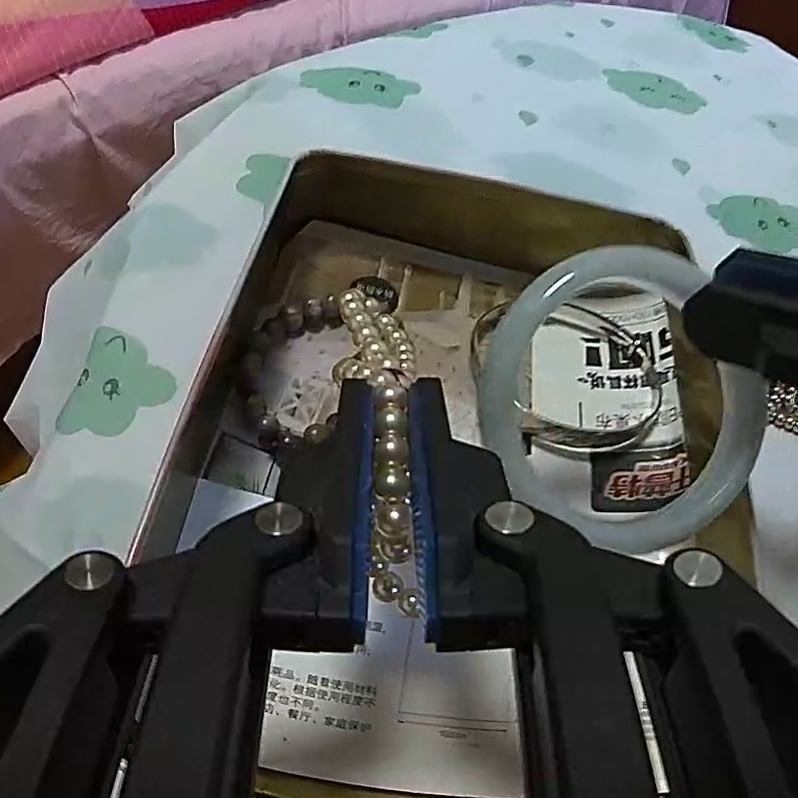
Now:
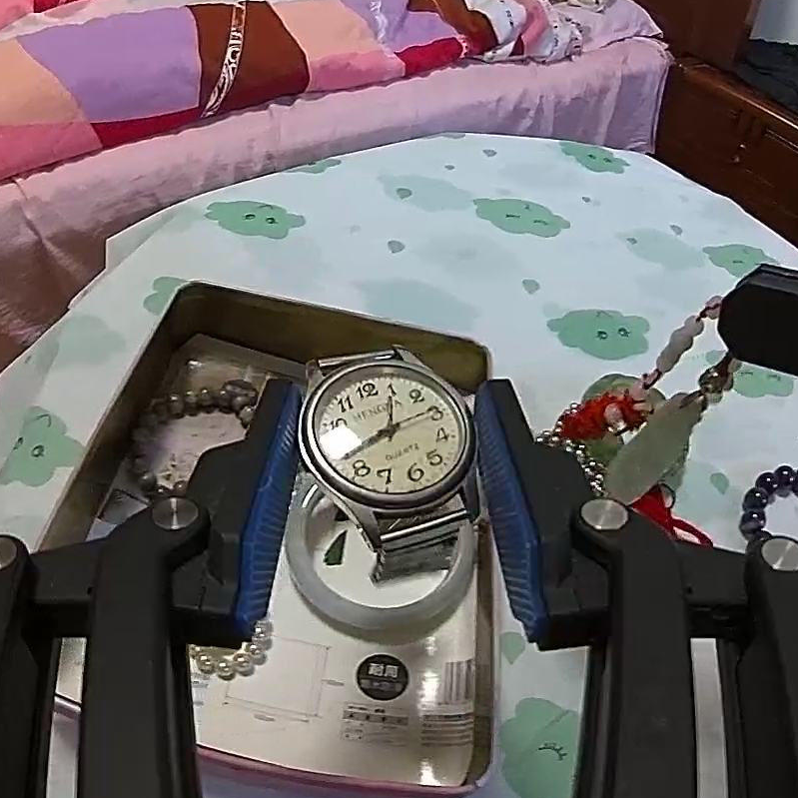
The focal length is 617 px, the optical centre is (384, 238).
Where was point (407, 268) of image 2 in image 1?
[546, 141]
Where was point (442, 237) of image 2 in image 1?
[577, 108]
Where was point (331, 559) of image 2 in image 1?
hidden
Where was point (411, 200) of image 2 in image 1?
[535, 68]
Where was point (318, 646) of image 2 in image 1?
hidden
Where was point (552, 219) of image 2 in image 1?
[688, 95]
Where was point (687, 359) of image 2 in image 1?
out of view
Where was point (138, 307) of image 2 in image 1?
[230, 191]
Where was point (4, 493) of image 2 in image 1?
[69, 446]
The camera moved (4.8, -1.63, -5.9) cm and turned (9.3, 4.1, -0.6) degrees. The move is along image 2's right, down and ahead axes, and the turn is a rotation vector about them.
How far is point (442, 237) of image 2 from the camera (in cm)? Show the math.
In image 1: (577, 108)
Lens distortion: too large to triangulate
Depth ≈ 41.1 cm
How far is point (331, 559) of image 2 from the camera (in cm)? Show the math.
In image 1: hidden, so can't triangulate
Depth ≈ 21.7 cm
